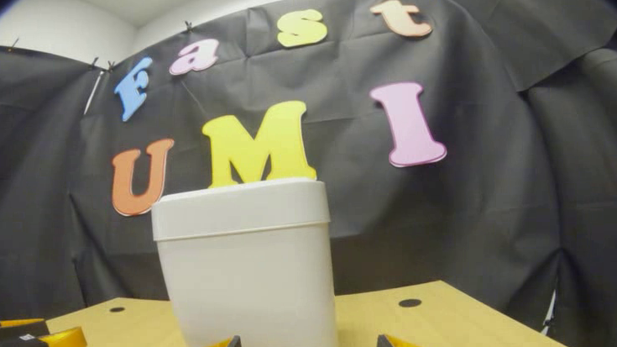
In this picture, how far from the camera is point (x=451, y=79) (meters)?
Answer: Roughly 0.731 m.
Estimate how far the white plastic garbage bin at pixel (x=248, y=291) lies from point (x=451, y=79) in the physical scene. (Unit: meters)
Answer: Around 0.863 m, point to point.
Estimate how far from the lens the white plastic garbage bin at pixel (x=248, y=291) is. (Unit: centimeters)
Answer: Maybe 22.8 cm.
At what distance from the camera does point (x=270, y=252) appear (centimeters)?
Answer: Maybe 23.3 cm.
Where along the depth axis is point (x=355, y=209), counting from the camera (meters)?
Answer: Roughly 0.706 m from the viewpoint.
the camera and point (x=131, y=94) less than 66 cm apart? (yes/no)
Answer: no
